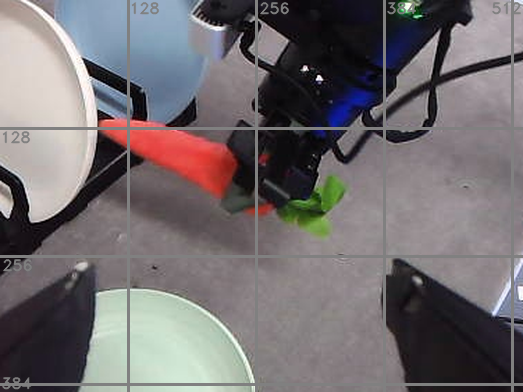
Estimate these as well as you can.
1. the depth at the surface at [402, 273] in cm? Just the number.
12.6
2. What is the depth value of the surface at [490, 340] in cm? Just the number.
9.8
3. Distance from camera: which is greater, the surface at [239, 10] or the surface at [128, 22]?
surface at [128, 22]
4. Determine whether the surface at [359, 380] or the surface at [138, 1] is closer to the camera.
surface at [359, 380]
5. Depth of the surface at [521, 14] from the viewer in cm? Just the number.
84.3
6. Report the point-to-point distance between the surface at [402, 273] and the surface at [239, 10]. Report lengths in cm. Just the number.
26.1
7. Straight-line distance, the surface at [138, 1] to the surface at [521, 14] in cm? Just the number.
51.9
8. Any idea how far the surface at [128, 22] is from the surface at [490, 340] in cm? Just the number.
60.1
